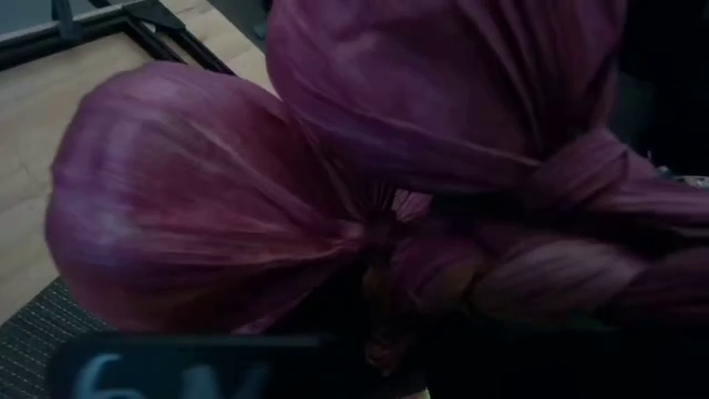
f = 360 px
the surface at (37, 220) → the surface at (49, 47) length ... 23.0 centimetres
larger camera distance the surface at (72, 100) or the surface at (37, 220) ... the surface at (72, 100)
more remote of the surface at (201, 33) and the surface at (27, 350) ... the surface at (201, 33)
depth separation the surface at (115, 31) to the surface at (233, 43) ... 13.3 centimetres
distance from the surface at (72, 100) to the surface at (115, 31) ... 14.4 centimetres
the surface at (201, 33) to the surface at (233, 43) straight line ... 5.6 centimetres
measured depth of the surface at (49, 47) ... 43.8 centimetres
